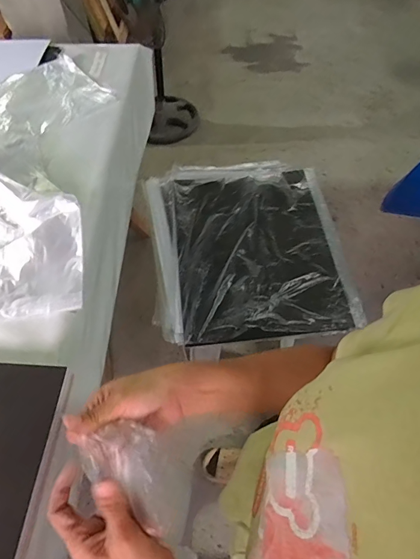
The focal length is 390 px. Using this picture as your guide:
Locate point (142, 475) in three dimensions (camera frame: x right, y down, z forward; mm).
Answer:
(-57, 166, 332)

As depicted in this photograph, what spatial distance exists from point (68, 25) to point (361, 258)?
1.483 m

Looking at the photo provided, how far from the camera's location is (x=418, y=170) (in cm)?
131.8

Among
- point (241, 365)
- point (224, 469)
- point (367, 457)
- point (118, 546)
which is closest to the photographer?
point (367, 457)

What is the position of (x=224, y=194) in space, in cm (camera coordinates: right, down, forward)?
(4.0, -23.0, 106.2)

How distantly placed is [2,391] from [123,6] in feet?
5.180

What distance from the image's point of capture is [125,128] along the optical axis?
3.283 feet

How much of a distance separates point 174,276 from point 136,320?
62.1 centimetres

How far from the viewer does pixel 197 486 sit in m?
1.191

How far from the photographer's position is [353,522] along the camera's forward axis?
9.59 inches

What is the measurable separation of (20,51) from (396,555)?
126.1 centimetres

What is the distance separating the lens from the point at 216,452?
119.4 cm

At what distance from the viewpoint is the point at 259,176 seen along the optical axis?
109.9cm

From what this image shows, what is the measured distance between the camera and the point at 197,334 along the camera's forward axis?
849mm

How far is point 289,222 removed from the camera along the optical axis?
1017 mm

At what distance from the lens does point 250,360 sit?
1.390ft

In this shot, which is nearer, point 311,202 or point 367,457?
point 367,457

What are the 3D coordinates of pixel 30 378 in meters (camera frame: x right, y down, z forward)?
(-0.258, 0.142, 0.564)

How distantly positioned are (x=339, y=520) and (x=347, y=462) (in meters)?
0.035

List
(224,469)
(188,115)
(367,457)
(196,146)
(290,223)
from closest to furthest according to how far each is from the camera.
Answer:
(367,457) → (290,223) → (224,469) → (196,146) → (188,115)

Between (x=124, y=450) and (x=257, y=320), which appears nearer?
(x=124, y=450)

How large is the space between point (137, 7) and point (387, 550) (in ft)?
6.032

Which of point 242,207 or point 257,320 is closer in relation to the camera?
point 257,320
